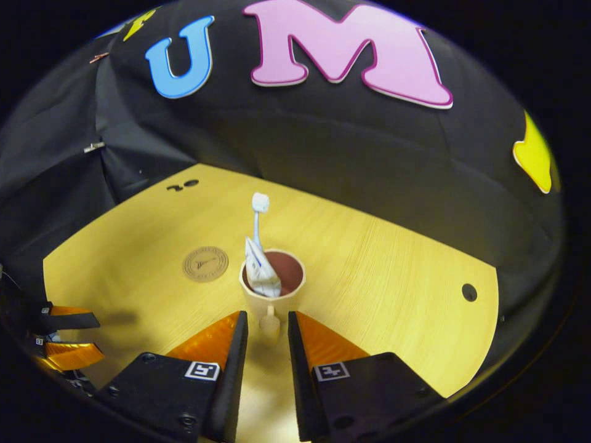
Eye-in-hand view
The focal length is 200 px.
1. Which sits in front relative to the camera, point [389, 263] or point [148, 347]?
Point [389, 263] and point [148, 347] differ in depth, and the closer of them is point [148, 347].
2. Between point [186, 97] and the cup handle near [270, 323], which is further from where the shot was taken?
Of the cup handle near [270, 323] and point [186, 97], the one sitting further away is point [186, 97].
3. Depth to point [325, 288], please. Measure in cm. No need to be exact.
The distance from the camera to point [325, 288] comes out to 29cm.
4. Depth reading at point [221, 331] (cm)? No need to be exact.
The z-distance from the camera to point [221, 331] is 10cm.
